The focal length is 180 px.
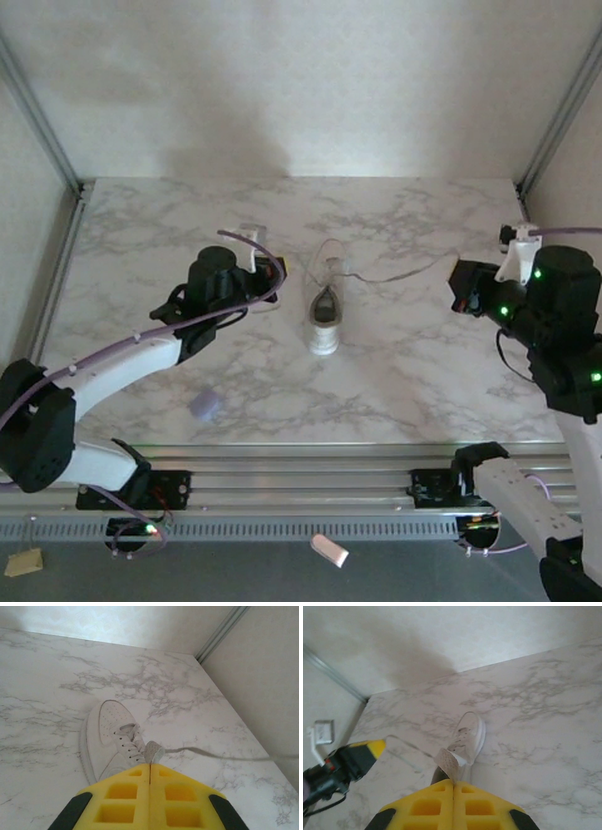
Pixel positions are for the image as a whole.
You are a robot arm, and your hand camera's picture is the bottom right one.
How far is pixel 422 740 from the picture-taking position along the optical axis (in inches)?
24.94

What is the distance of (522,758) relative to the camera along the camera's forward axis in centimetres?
45.1

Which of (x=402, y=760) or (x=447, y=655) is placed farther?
(x=447, y=655)

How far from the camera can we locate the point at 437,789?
0.266 ft

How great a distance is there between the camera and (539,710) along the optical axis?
1.648ft

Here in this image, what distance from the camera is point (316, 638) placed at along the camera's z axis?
0.71 meters

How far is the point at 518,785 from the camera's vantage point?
422mm

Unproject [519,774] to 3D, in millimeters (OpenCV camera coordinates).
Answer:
(159, 132, 433)

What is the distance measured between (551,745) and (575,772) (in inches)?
2.99

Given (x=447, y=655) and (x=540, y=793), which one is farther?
(x=447, y=655)

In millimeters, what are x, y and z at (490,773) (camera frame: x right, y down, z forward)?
(98, 138, 466)

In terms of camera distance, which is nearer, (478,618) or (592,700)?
(592,700)

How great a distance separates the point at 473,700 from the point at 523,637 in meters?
0.26

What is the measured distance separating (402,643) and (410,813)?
70.5 centimetres

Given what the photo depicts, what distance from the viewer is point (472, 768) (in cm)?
49.5

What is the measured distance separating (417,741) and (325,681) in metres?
0.57

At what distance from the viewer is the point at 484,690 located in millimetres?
633
